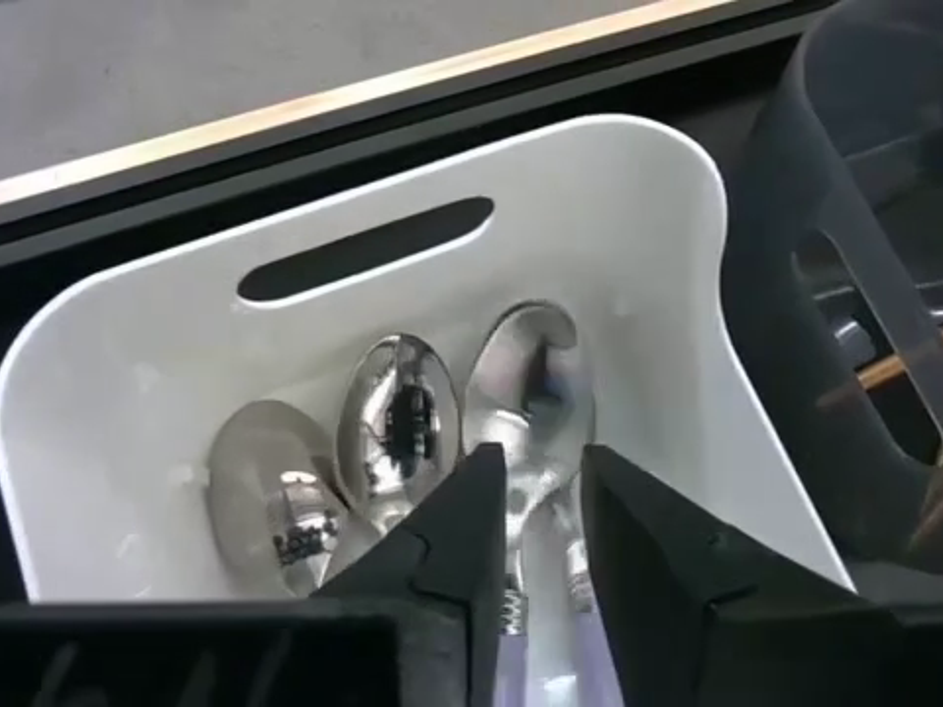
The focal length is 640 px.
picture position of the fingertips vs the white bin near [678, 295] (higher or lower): Lower.
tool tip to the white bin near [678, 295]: 0.053m.
